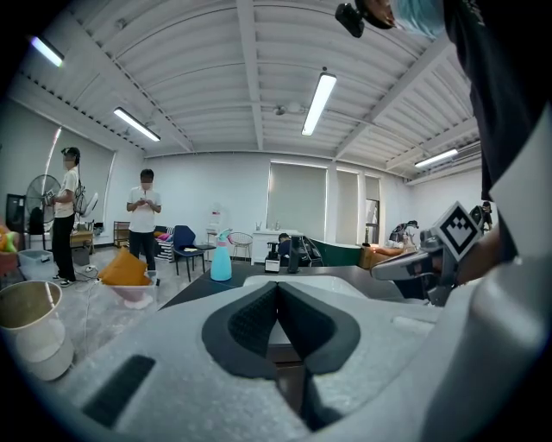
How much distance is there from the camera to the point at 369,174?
3389 millimetres

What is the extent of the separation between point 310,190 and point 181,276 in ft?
11.188

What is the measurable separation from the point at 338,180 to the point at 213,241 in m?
3.574

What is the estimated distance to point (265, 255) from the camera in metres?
2.626

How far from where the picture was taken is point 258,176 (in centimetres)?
317.6

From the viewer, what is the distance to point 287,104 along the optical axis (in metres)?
1.577

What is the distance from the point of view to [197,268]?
2223mm

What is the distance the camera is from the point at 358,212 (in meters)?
3.409

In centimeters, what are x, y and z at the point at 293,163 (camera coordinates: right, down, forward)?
(46.7, -145.4, 329.4)

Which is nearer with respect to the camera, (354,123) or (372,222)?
(354,123)

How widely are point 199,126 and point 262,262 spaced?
323.5 cm

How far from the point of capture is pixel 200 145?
9.482ft

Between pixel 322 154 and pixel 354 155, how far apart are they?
39.15 inches

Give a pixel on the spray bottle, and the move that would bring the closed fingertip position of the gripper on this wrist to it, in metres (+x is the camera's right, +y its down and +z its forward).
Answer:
[222,259], offset (-0.219, 0.108, 0.365)

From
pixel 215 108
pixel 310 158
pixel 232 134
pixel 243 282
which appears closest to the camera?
pixel 243 282

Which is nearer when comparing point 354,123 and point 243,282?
point 243,282

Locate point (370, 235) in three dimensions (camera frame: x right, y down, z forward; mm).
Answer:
(2980, 541, 3574)

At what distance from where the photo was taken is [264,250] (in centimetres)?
262.5
